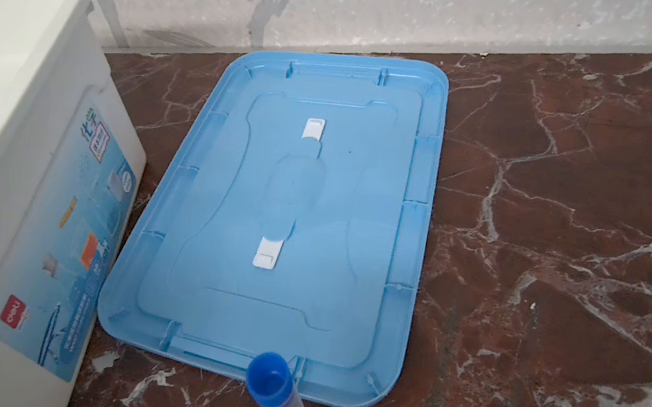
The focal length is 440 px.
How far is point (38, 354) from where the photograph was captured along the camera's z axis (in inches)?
10.84

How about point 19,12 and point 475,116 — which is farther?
point 475,116

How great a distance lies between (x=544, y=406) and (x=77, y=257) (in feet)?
1.10

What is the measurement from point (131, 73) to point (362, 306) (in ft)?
1.37

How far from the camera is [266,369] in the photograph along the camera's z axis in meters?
0.15

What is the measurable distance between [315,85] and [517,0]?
234 millimetres

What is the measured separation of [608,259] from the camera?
34.2 centimetres

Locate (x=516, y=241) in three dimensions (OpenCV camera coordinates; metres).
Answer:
(0.149, 0.029, 0.358)

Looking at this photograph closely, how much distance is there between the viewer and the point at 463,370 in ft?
1.00

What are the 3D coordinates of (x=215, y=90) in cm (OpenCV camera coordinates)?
(-12.3, -11.5, 47.8)

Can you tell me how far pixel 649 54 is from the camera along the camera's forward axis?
46.2 centimetres

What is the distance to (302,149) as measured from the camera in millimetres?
430

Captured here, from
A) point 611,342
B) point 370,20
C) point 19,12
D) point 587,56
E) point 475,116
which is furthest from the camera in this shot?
point 370,20

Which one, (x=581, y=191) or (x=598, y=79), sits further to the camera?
(x=598, y=79)

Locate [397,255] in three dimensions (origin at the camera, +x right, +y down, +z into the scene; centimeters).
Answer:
(5.5, 3.9, 35.5)

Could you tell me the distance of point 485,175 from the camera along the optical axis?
398 millimetres

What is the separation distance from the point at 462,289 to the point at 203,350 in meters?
0.20

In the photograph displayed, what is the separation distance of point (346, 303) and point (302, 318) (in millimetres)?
35

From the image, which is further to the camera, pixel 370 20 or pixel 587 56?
pixel 370 20

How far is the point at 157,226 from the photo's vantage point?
392 mm

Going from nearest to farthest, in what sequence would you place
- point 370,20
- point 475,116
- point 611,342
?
point 611,342, point 475,116, point 370,20

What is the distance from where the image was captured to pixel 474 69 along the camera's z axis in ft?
1.57
